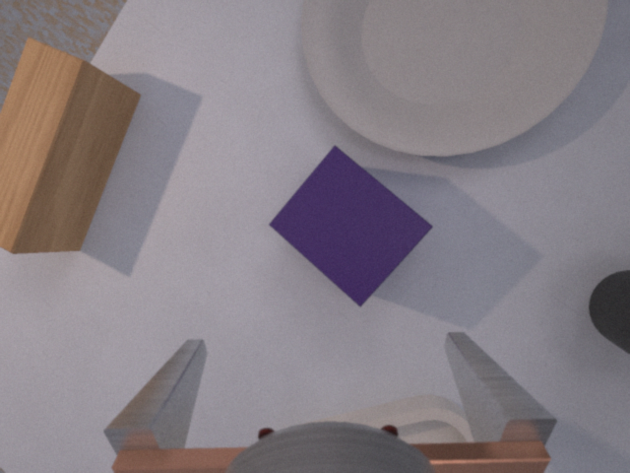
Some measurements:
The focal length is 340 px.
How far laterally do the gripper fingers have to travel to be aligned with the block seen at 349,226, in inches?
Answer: right by 0.6 inches
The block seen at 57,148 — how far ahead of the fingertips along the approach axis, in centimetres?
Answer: 12.8 centimetres
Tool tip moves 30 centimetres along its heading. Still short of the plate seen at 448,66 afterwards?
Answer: no
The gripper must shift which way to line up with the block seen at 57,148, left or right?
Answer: left
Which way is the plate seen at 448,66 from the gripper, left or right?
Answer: right
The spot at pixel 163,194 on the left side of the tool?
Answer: yes
